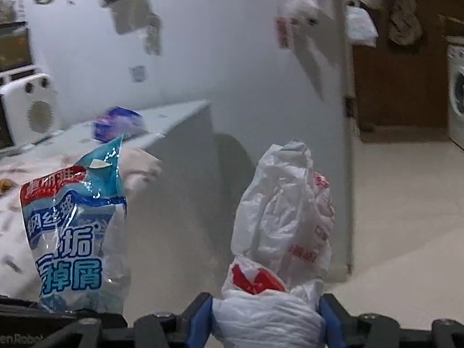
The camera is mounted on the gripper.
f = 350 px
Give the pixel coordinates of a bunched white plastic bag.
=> 281,218
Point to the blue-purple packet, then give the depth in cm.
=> 119,122, 69.3 centimeters
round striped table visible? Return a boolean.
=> False
